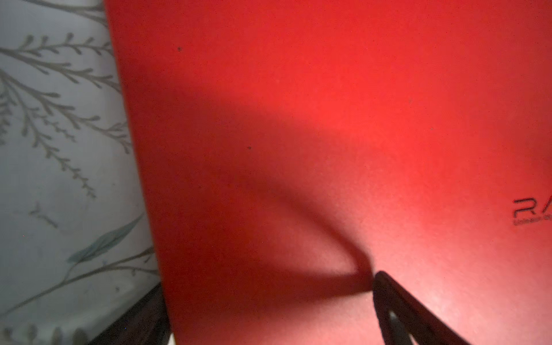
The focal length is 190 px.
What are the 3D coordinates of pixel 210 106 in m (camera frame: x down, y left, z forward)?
(-0.026, 0.028, 0.081)

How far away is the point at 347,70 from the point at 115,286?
5.35 inches

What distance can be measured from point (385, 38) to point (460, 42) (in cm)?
4.3

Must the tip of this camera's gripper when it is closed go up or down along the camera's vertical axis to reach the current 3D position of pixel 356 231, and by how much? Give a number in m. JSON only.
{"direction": "up", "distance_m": 0.024}

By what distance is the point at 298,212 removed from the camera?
89 millimetres

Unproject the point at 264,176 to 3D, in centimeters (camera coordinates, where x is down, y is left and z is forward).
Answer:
(0.2, 0.5, 8.6)

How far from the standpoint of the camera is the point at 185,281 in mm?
82

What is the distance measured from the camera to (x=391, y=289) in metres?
0.081

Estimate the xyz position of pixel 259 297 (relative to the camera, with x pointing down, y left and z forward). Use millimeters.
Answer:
(53, 7, 87)

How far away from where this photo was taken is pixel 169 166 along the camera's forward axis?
8.0 centimetres

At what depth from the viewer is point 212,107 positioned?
0.081 metres

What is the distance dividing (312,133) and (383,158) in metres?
0.037

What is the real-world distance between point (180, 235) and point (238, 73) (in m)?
0.068

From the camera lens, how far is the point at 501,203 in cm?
10.6

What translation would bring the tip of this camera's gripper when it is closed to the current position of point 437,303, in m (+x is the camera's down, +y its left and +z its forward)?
(0.016, -0.088, 0.011)

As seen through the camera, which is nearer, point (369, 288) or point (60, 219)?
point (60, 219)

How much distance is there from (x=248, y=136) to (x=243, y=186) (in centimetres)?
2.0

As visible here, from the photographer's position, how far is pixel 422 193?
0.097 m

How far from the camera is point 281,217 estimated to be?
88 mm

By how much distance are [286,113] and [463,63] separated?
95 mm

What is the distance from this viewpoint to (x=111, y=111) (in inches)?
3.30

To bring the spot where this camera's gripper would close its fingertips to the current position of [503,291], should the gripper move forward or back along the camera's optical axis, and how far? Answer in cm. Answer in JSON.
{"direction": "forward", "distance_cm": 1.8}

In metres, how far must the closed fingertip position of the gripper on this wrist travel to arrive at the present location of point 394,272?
0.061
